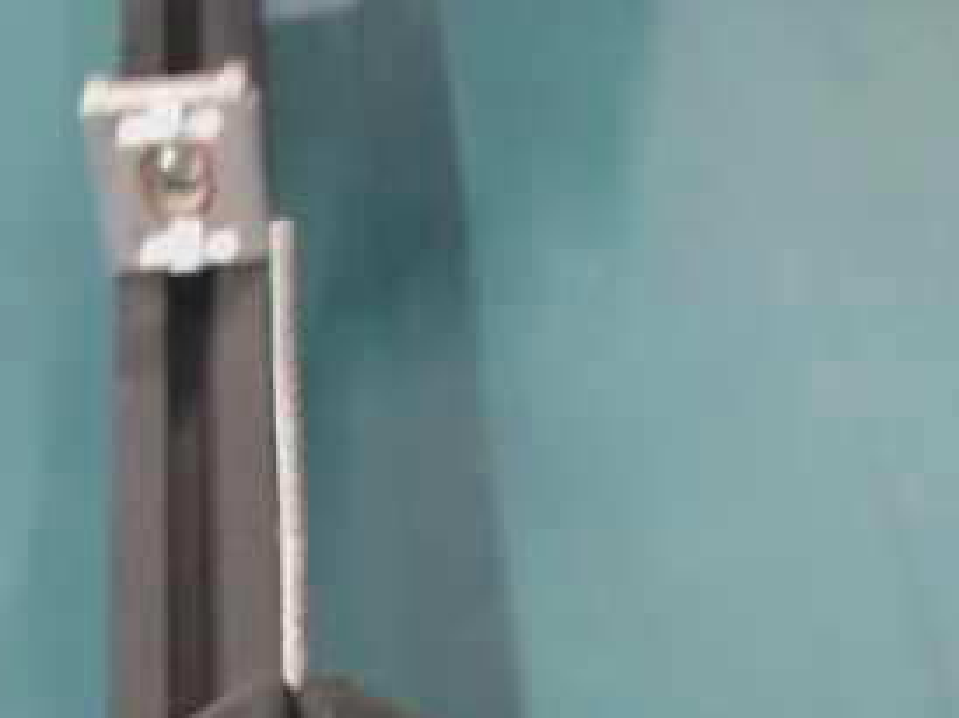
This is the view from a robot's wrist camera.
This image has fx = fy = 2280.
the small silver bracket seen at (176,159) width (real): 2.0 centimetres
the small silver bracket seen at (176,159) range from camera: 26.9 centimetres
